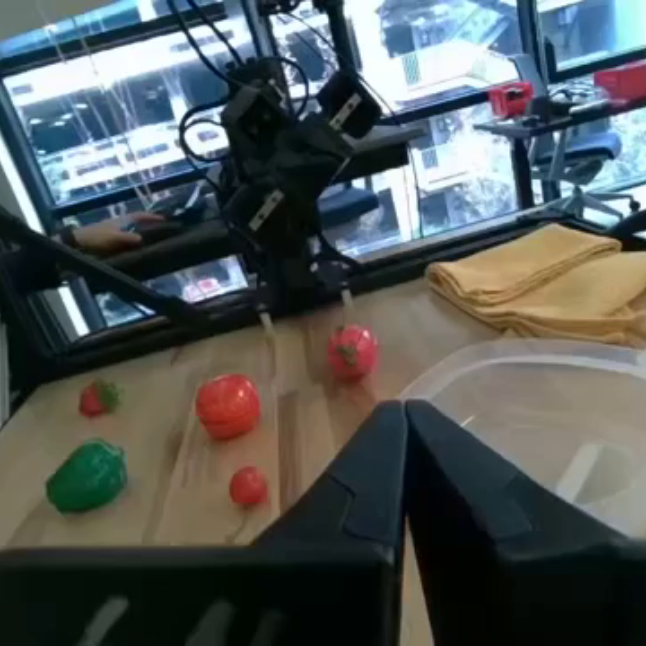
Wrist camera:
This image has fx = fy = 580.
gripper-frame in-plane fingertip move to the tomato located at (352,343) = left: 1.2 cm, down: 14.3 cm
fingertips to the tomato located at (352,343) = 41.8 cm
